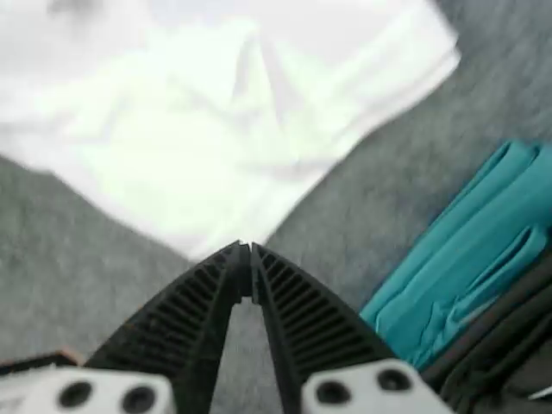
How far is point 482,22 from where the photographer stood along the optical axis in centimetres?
15.5

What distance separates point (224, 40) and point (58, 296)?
0.554 ft

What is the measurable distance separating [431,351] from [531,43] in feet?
0.50

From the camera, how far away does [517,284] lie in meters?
0.18

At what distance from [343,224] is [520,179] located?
8.0 cm

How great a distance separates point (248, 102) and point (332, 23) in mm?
46

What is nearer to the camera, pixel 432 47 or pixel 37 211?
pixel 432 47

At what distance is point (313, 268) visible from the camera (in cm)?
21.0

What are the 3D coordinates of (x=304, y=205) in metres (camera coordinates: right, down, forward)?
(0.017, 0.002, 0.193)

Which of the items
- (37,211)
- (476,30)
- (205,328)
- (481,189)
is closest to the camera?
(205,328)

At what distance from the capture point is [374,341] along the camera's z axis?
8.9 centimetres

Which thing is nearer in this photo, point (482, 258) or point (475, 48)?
point (475, 48)

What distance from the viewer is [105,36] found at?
0.16m

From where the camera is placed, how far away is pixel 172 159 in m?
0.18

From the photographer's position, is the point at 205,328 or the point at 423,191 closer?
the point at 205,328

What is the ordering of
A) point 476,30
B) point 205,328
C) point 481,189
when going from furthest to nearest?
point 481,189 → point 476,30 → point 205,328

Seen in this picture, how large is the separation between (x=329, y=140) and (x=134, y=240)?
0.368 ft

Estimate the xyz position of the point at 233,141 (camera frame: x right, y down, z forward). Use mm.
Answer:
(-17, -28, 179)

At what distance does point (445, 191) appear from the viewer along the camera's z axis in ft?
0.62

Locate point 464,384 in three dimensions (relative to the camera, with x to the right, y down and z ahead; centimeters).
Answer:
(10.2, 9.5, 20.5)

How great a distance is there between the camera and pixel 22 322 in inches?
9.11

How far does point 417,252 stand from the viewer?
0.638 feet

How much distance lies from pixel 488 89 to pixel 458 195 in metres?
0.05
